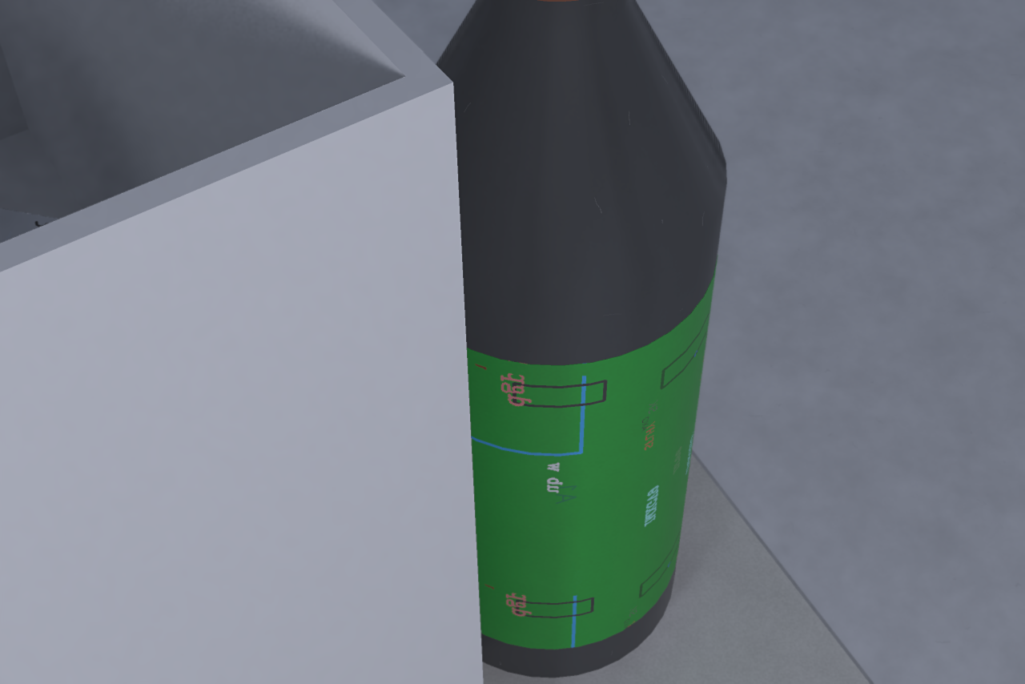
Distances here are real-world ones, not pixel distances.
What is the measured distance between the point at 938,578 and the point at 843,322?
0.308 meters

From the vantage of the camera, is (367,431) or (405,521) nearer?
(367,431)

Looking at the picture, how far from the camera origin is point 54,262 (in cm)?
18.6

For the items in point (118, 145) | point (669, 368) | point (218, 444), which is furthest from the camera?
point (118, 145)

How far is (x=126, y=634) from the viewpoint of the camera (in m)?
0.246

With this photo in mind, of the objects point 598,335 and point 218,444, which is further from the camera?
point 598,335

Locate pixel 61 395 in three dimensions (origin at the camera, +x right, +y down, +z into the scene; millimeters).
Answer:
(-61, 7, 202)

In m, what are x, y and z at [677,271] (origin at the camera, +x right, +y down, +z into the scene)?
(0.032, -0.014, 0.288)

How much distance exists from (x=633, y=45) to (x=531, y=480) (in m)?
0.102

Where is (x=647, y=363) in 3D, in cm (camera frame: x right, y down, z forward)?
(2.7, 0.4, 30.3)

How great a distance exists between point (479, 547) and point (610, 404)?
6.3cm

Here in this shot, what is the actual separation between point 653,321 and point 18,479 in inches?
5.16

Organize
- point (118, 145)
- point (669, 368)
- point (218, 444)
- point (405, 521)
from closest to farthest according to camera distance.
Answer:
point (218, 444) → point (405, 521) → point (669, 368) → point (118, 145)

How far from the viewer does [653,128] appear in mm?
275

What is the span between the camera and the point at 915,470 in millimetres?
1404

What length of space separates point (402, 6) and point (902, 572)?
96.9 cm

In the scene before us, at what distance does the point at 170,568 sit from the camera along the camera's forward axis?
241mm

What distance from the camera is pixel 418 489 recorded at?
10.52 inches

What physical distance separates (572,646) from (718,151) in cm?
14.2

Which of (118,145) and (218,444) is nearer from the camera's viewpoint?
(218,444)

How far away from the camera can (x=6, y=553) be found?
8.51 inches

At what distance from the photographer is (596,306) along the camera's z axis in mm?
283

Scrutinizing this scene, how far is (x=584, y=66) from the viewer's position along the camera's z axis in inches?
10.41
